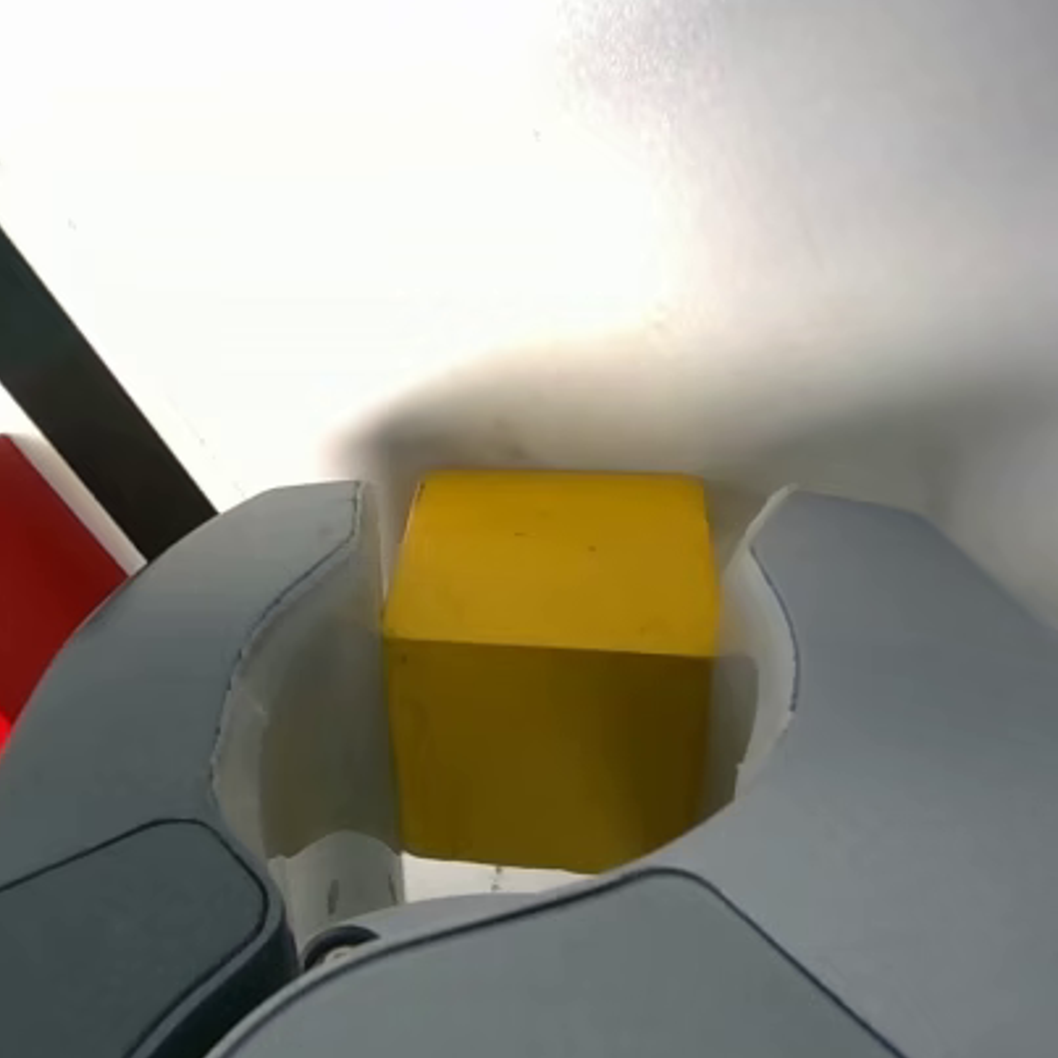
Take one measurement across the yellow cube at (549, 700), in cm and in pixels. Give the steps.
Physical span ~ 5.4 cm
Opposite edges: (545, 866), (555, 470)
Apparent span = sqrt((555 - 545)**2 + (866 - 470)**2) = 396 px
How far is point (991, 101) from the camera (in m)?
0.11
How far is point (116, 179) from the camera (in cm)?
13.5
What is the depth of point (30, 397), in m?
0.16
